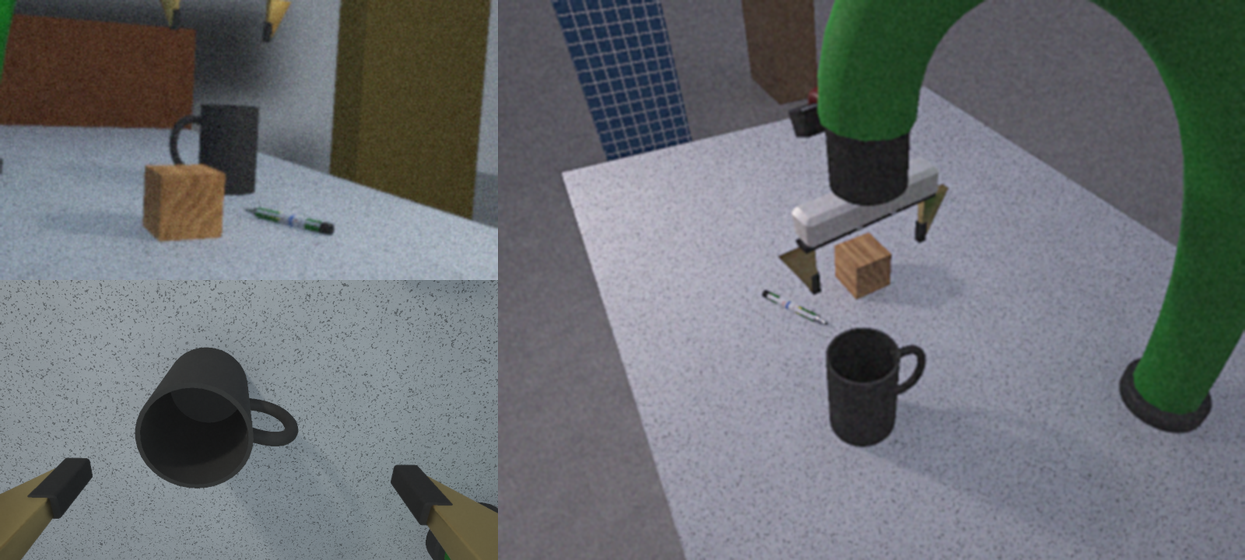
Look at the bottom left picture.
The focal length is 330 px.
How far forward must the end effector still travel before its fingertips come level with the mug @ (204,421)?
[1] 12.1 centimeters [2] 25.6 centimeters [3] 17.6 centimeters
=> 3
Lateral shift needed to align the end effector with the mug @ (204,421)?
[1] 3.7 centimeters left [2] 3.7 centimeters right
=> 1
